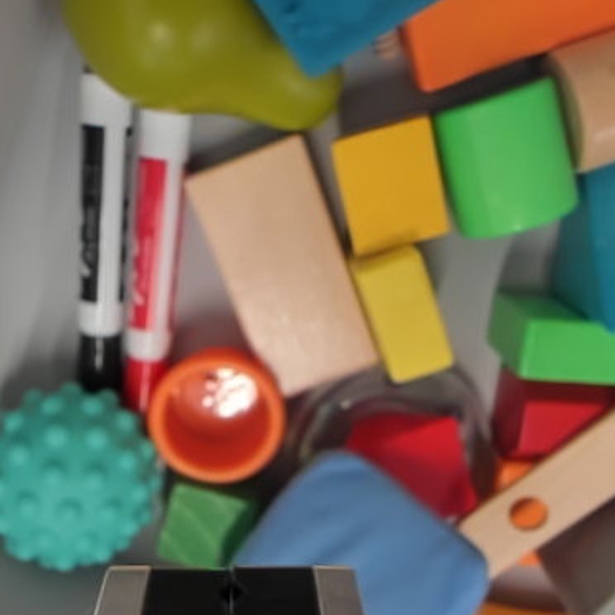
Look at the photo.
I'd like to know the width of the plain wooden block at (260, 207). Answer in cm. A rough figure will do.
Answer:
Around 4 centimeters, I'd say.
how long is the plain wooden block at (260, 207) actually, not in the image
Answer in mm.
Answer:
That's around 89 millimeters.
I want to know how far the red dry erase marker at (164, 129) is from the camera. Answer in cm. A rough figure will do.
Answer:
Maybe 30 centimeters.
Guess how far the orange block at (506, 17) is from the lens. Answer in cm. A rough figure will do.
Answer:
Approximately 28 centimeters.
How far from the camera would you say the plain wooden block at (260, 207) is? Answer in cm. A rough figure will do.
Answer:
I'd estimate 30 centimeters.
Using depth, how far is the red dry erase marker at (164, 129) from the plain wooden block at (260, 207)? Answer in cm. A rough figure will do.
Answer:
Around 4 centimeters, point to point.
